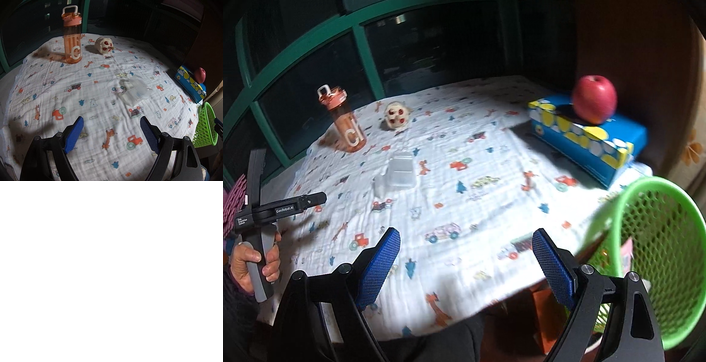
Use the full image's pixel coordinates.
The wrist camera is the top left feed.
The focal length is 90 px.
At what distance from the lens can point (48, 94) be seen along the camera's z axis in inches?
8.39

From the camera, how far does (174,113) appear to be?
0.25 metres

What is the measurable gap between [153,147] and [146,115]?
173 mm

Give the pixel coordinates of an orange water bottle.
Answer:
(72, 37)

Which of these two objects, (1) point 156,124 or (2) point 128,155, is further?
(1) point 156,124

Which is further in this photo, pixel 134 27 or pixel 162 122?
pixel 134 27

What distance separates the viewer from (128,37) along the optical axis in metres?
0.62

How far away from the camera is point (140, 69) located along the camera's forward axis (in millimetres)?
362

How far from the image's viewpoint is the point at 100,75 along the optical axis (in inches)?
11.64

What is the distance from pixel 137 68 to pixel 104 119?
27.6 cm

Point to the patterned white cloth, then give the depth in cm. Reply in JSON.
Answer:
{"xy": [89, 97], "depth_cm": 23.4}

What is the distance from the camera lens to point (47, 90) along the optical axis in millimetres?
221

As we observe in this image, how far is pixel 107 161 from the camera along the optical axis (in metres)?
0.14

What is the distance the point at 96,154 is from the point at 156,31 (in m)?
0.98

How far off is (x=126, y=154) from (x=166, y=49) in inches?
33.22

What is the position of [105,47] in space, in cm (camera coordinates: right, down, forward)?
(-2.5, -21.6, 35.1)

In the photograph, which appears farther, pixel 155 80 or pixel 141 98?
pixel 155 80

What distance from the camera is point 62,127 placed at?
0.17 meters

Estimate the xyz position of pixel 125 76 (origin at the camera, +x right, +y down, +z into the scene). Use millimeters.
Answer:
(55, -69, 315)

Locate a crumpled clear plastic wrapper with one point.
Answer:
(134, 90)

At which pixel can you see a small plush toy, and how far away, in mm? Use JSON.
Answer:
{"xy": [104, 45], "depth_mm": 342}
